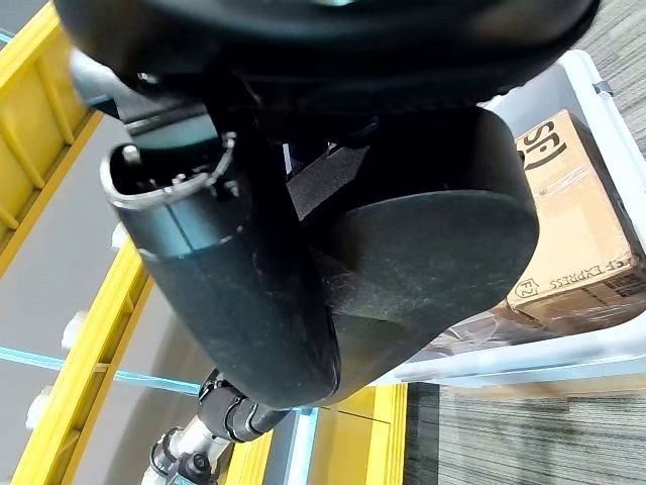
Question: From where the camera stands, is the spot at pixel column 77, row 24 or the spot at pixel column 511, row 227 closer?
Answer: spot at pixel column 77, row 24

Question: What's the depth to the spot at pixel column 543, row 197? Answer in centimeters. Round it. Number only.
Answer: 42

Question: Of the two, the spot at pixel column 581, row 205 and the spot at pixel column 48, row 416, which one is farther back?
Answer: spot at pixel column 48, row 416

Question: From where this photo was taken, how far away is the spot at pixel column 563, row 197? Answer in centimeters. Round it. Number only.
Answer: 39

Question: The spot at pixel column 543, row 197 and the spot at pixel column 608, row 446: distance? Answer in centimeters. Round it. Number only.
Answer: 55

